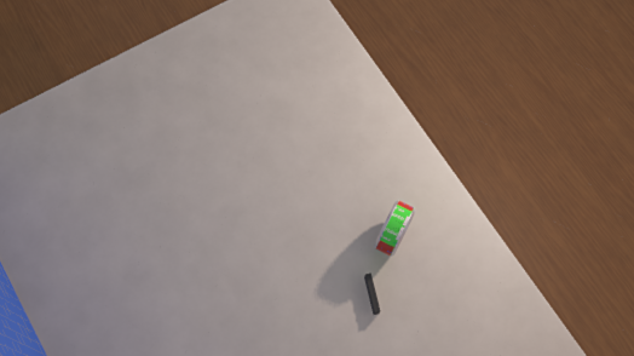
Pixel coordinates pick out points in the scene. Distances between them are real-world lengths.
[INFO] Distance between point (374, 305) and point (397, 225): 13.0 centimeters
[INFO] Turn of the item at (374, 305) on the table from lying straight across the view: 78 degrees
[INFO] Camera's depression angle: 68 degrees
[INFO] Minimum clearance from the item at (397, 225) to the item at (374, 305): 3.6 centimeters
